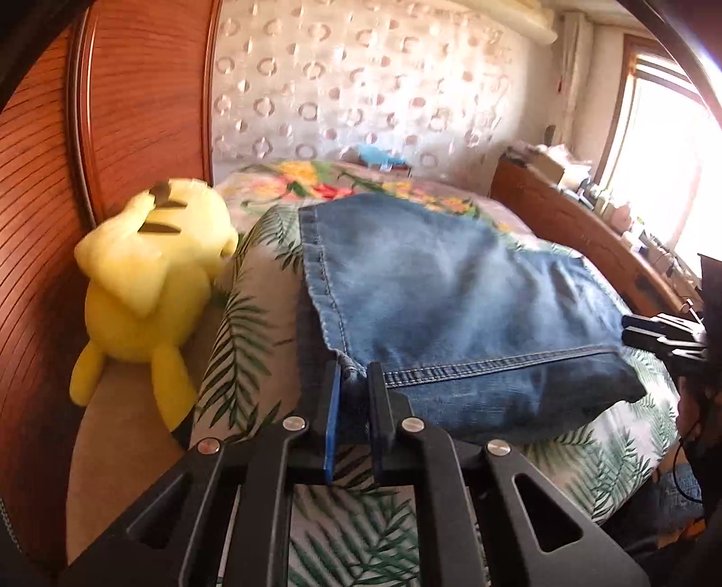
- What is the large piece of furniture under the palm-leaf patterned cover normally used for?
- Sleeping or resting on
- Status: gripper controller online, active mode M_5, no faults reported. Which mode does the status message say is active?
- M_5
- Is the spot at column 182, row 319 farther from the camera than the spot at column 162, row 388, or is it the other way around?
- The spot at column 182, row 319.
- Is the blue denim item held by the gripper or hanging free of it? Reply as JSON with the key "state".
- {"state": "held by the gripper"}
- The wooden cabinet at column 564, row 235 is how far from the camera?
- 133 cm.
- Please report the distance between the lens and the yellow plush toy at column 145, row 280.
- 30 cm.
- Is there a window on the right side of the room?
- Yes, there is a bright window on the right side.
